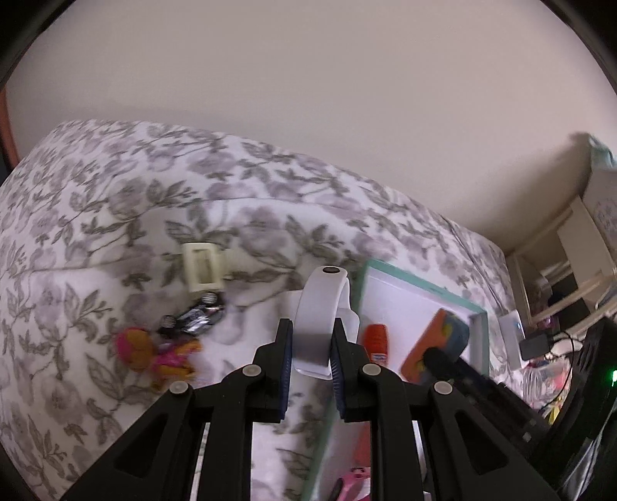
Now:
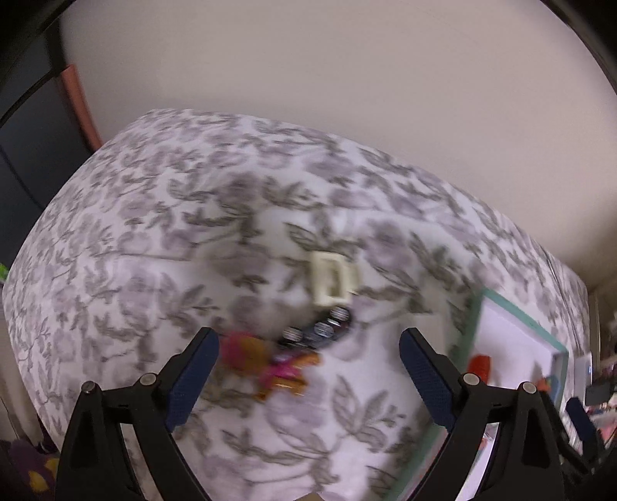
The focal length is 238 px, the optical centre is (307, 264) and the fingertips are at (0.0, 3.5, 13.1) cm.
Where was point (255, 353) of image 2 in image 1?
[140, 345]
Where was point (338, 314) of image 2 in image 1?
[207, 299]
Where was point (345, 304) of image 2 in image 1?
[215, 288]
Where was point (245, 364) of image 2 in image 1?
[133, 357]
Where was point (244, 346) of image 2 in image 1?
[130, 339]
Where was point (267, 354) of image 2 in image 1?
[151, 345]
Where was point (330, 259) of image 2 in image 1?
[201, 248]
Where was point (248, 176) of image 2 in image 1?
[136, 181]
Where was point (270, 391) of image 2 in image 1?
[163, 381]
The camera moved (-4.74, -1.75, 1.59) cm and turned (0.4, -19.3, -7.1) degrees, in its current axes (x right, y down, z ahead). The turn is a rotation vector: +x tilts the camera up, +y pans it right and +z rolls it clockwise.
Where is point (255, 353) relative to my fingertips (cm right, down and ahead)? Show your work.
Same point in image 1: (140, 345)
Lens distortion: too large to triangulate
Depth by eye ≈ 17.5 cm
Right of the camera ≈ -4.1 cm
Down from the camera ≈ 7.0 cm
Offset = (right, down, depth) - fingertips = (-4.1, 7.0, 17.5) - (0.0, 3.5, 13.1) = (-4.1, 3.5, 4.4) cm
Would the fingertips close on that exact spot? no
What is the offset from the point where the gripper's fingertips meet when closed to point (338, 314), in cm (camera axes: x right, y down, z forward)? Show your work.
Same point in image 1: (207, 299)
Lens distortion: too large to triangulate
Depth by eye ≈ 19.7 cm
Right of the camera = (x - centre x) · depth / focal length = (338 - 307) · 19.7 / 238 = 2.6 cm
Down from the camera = (y - centre y) · depth / focal length = (314 - 264) · 19.7 / 238 = 4.1 cm
Offset = (right, down, depth) - fingertips = (2.6, 4.1, 19.7) - (0.0, 3.5, 13.1) = (2.6, 0.6, 6.6) cm
Would the fingertips close on that exact spot? no
